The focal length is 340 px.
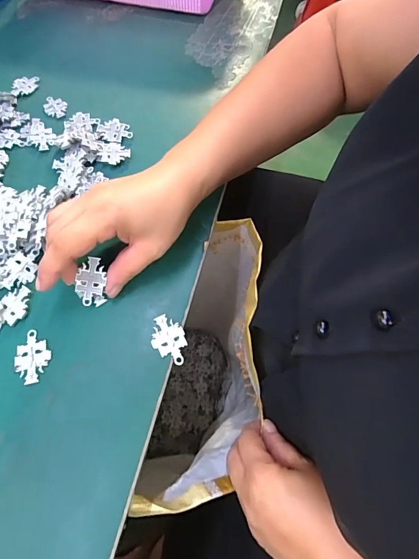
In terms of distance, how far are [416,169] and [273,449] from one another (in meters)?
0.26

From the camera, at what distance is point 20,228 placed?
0.27m

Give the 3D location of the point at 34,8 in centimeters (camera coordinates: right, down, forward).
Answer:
(-25.7, -39.6, 41.6)

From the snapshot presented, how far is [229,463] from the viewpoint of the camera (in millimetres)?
345

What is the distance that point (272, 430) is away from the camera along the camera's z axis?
35.7cm

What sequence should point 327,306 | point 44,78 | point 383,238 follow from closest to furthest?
1. point 383,238
2. point 327,306
3. point 44,78

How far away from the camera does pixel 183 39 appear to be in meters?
0.41

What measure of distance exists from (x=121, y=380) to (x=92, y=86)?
13.18 inches

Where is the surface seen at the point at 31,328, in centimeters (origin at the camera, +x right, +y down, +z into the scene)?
(-14.2, 3.6, 26.7)

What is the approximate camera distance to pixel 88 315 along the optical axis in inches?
10.86

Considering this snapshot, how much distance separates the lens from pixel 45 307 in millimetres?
271

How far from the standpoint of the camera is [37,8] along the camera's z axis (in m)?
0.42

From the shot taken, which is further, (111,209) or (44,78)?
(44,78)

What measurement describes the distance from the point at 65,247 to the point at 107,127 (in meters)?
0.18

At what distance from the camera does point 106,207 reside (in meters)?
0.22

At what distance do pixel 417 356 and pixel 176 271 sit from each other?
0.596ft

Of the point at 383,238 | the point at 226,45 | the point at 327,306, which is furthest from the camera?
the point at 226,45

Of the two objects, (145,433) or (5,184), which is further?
(5,184)

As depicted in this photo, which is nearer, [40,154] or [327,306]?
[327,306]

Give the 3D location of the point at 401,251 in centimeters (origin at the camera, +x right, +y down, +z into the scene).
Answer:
(9.5, -1.7, 18.4)

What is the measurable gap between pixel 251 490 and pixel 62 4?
2.048 ft

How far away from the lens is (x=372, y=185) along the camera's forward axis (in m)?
0.21

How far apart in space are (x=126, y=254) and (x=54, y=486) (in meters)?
0.16
